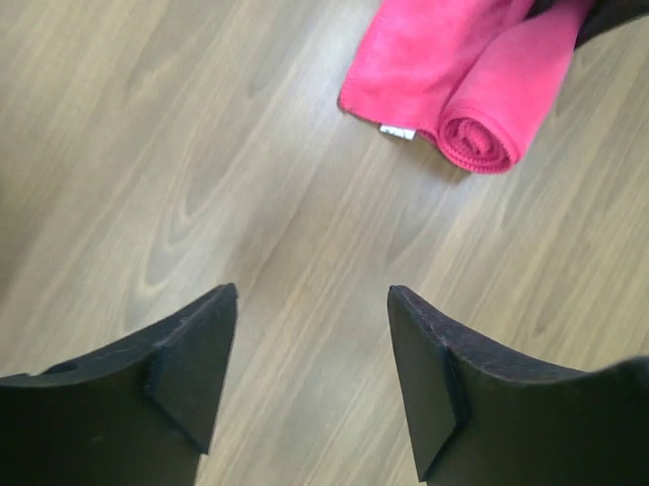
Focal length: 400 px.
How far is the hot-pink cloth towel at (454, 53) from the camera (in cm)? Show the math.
Actual size: about 13.7 cm
Edge pixels: (374, 19), (556, 96)
Size in the image = sqrt((556 - 374)^2 + (96 - 19)^2) = 198 px
Depth = focal length * actual size / size in the image = 400 * 13.7 / 198 = 27.7 cm
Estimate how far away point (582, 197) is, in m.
0.315
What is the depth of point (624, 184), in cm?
31.8
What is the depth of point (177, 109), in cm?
27.8
